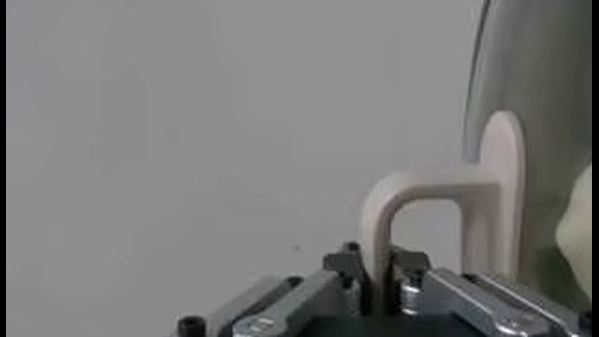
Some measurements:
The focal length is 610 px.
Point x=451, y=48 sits forty-nine centimetres from the camera.
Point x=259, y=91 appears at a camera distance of fifty centimetres.
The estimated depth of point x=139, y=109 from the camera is fifty-one centimetres.
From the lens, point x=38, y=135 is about fifty-one centimetres away.
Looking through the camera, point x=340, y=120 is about fifty-one centimetres away.
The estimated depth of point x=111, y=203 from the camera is fifty-two centimetres.
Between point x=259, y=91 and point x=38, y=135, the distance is nineteen centimetres.
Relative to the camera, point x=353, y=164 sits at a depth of fifty-one centimetres.
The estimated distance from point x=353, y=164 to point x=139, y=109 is eighteen centimetres.
